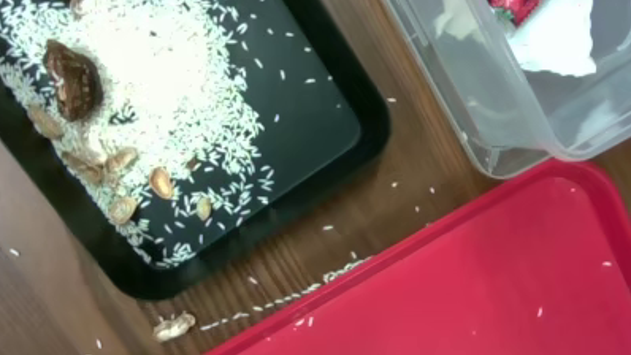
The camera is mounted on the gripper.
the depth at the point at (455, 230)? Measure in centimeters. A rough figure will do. 35
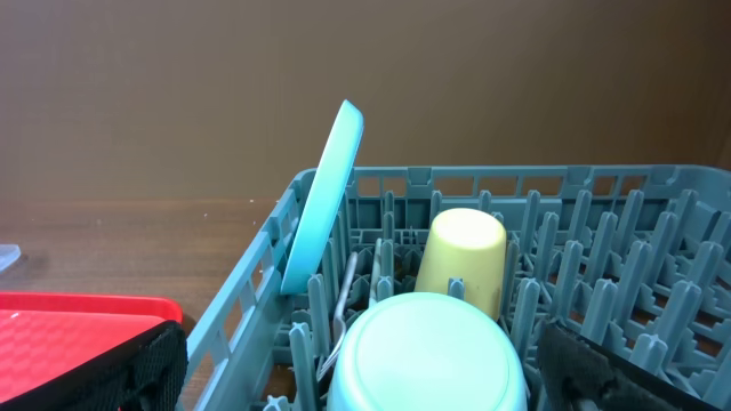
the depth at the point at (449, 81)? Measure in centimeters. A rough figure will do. 55
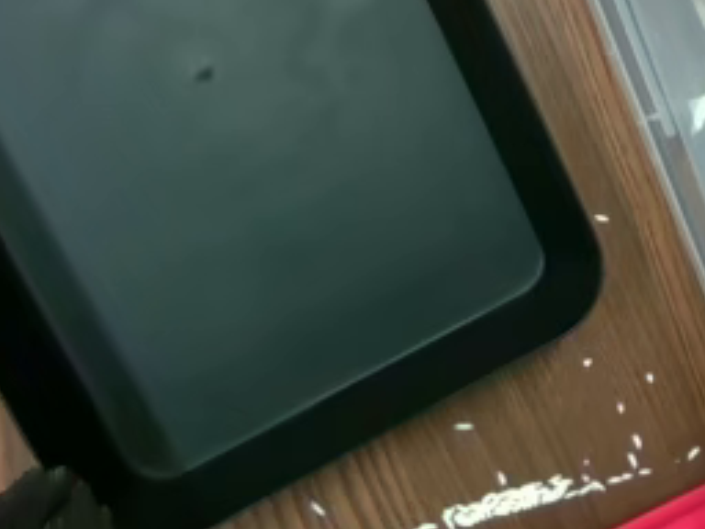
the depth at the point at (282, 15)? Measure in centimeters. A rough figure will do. 32
